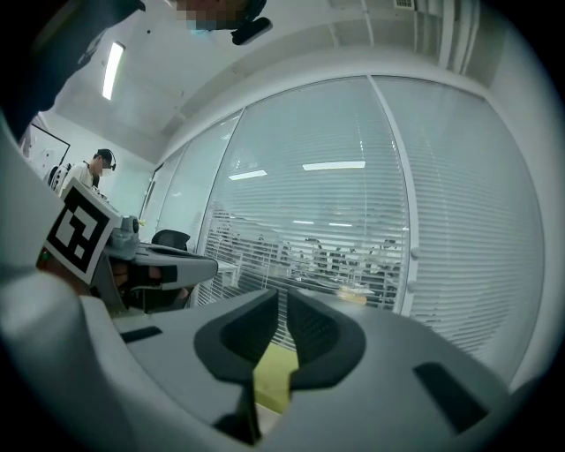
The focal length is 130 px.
Estimate how far from the lens pixel (337,247) is. No need to be exact. about 0.44 metres
Depth reading at pixel (306,153)? No need to be exact. about 0.59 metres
What's the camera depth reading for pixel (306,199)? No need to be exact. about 0.54 metres
How much further away from here is pixel (170,177) than pixel (350,153)? No need to be exact. about 0.91 metres
